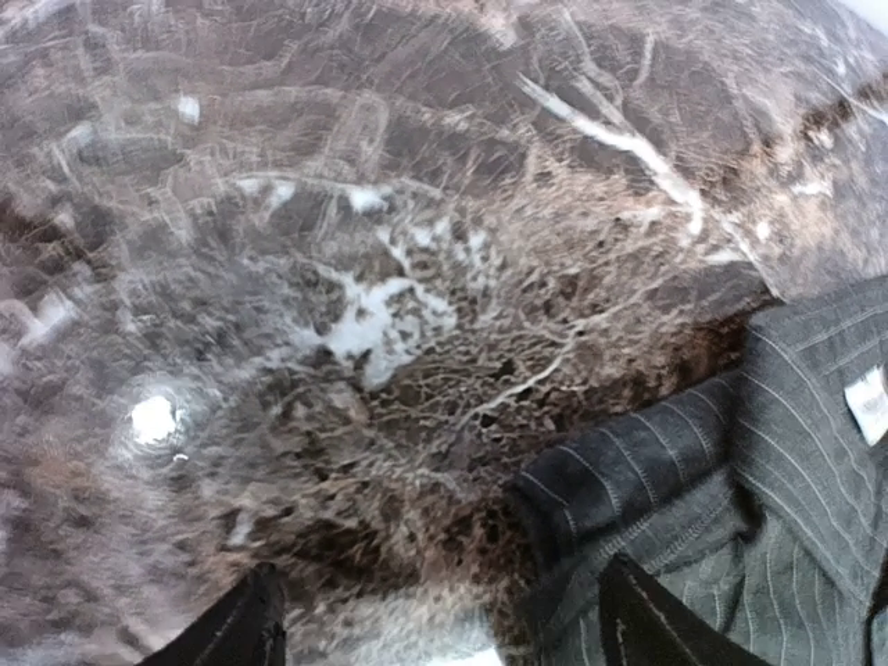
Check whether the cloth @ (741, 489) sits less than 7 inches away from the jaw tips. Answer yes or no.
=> Yes.
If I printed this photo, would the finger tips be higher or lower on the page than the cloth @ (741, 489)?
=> Lower.
